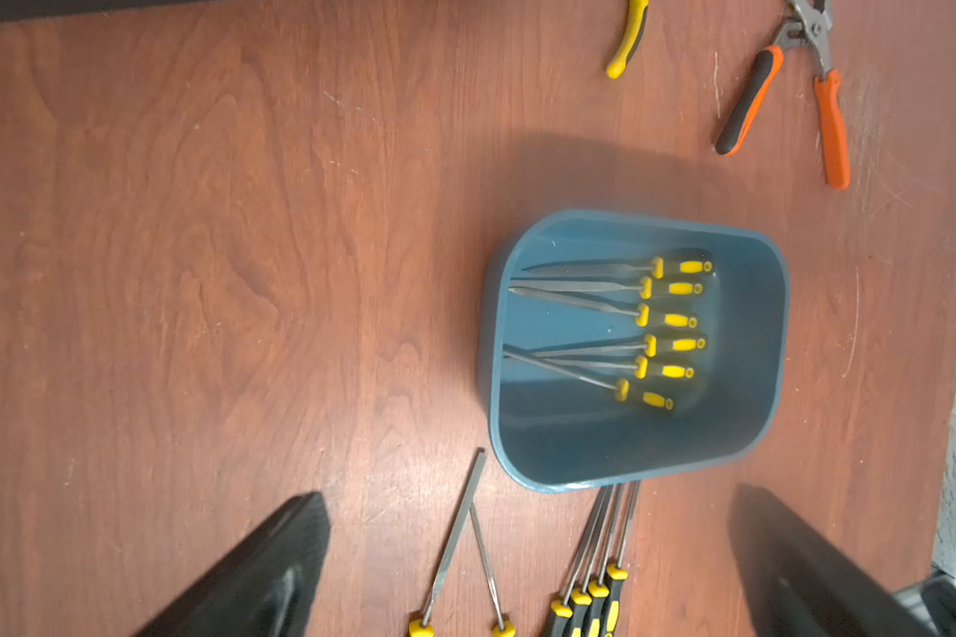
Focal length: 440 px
Estimate the straight-line distance from the gripper tips to the toolbox @ (570, 439).
23.5 centimeters
